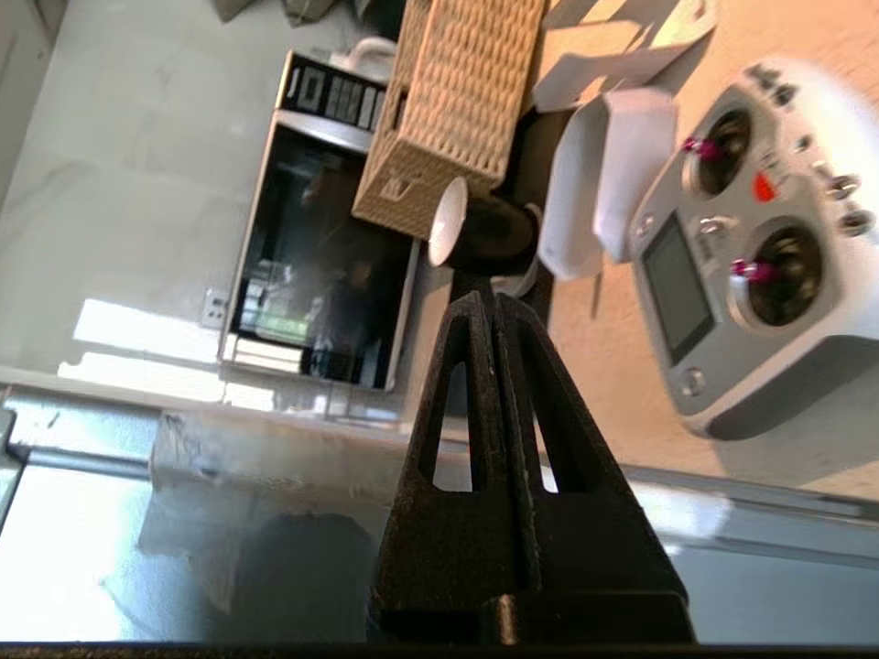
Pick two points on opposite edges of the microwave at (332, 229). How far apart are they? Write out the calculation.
Actual size ≈ 50.7 cm
Endpoints: (304, 375), (362, 78)
Apparent size = √((362 - 304)² + (375 - 78)²) = 303 px
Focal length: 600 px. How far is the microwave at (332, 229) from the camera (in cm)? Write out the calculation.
Distance = focal length · actual size / apparent size = 600 · 50.7 / 303 = 100.4 cm
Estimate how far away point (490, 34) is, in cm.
71.7
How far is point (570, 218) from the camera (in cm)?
52.4
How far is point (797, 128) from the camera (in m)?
0.280
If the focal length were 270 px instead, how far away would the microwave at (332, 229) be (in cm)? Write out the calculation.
Distance = focal length · actual size / apparent size = 270 · 50.7 / 303 = 45.2 cm
